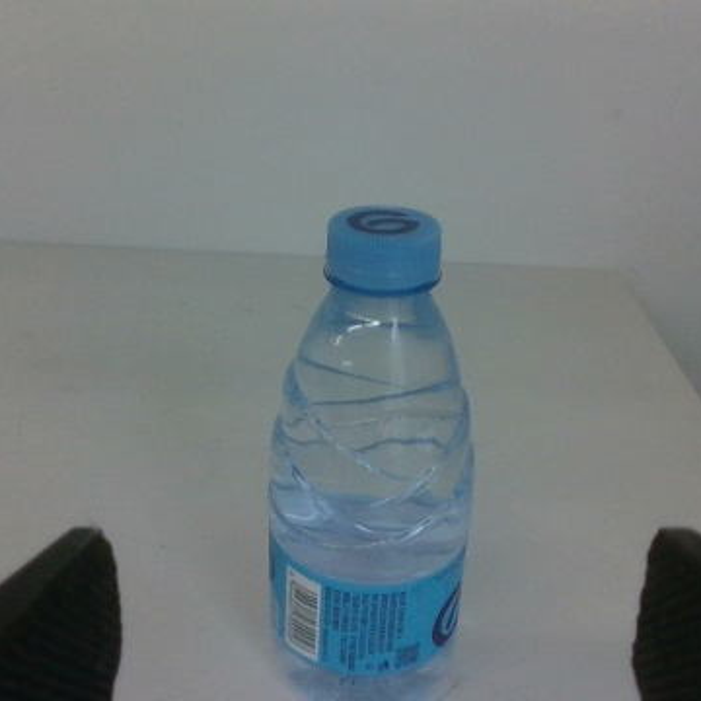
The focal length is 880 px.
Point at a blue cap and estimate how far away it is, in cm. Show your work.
Location: (384, 240)
Endpoints: (328, 250), (439, 250)
Size in the image = 439 - 328 = 111 px
True size: about 2.9 cm
Distance from the camera = focal length * true size / size in the image = 880 * 2.9 / 111 = 23.0 cm
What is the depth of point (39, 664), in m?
0.091
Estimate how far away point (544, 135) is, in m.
0.605
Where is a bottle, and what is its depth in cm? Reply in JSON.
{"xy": [370, 448], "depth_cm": 24.1}
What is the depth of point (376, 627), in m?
0.265
